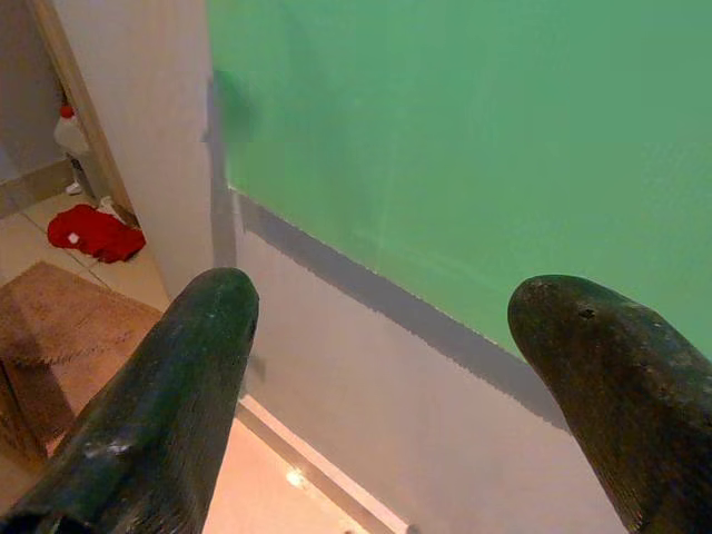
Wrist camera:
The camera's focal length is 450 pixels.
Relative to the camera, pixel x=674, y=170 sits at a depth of 18.1cm.
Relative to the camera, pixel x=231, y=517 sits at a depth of 73.3cm.
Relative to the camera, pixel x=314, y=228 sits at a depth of 35.6cm.
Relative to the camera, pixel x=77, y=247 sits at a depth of 106.0cm.
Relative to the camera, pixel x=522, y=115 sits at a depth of 20.7cm.
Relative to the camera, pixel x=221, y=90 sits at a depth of 33.9cm.
